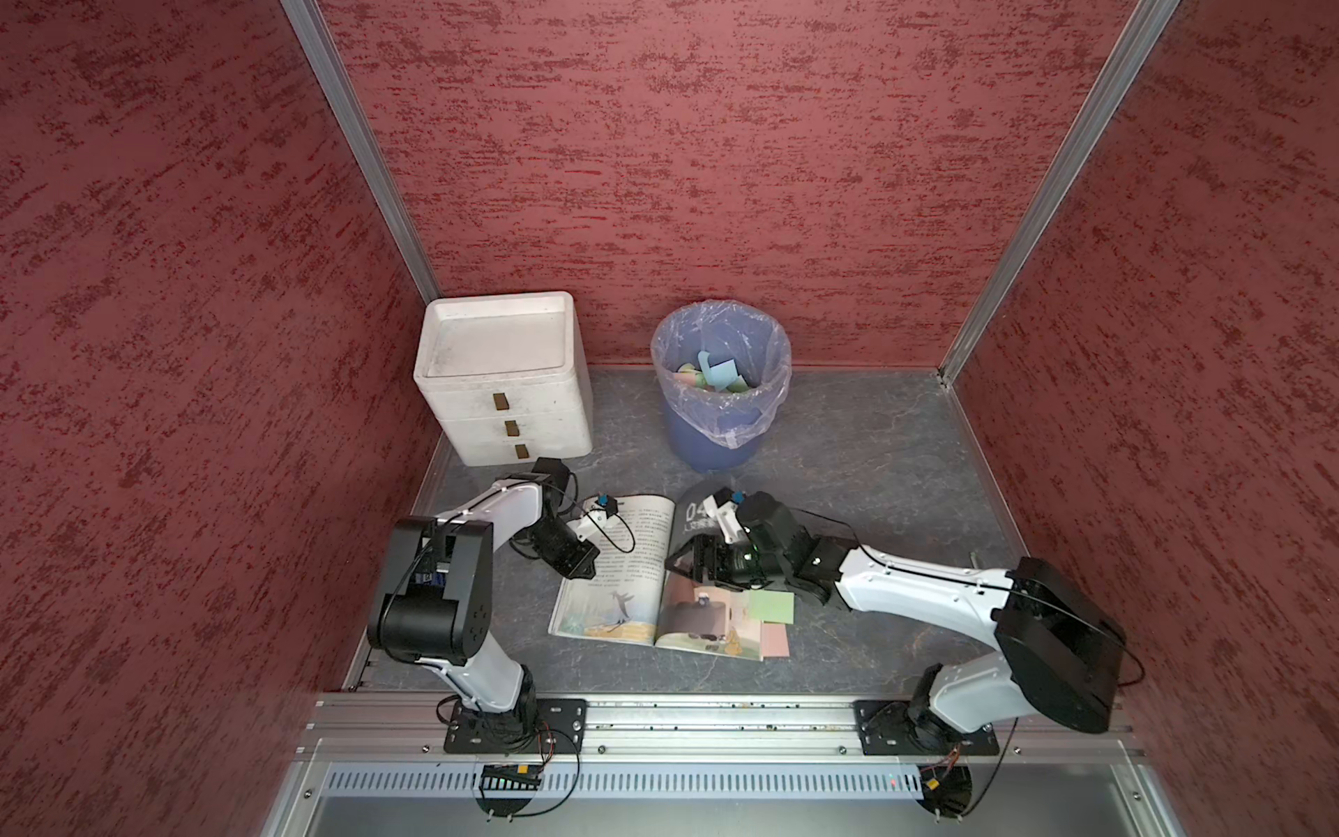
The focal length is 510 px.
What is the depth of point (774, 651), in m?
0.821
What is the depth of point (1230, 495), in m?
0.626
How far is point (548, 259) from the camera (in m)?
1.036
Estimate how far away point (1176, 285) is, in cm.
69.7
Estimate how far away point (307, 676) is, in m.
0.754
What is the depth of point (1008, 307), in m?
1.057
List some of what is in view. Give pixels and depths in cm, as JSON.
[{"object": "white three-drawer cabinet", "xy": [508, 375], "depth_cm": 87.6}, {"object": "clear plastic bin liner", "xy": [747, 340], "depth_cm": 99.2}]
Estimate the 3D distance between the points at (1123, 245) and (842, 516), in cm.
62.7
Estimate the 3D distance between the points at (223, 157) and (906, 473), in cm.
118.7
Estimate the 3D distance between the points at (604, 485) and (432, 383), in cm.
37.1
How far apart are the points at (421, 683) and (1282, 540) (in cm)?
114.6
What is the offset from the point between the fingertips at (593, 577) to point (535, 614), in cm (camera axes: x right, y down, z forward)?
-9.3, 5.4, -3.4
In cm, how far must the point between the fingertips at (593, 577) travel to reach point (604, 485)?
19.5
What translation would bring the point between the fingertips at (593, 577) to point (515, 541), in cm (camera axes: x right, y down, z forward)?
-8.8, -10.0, -14.8
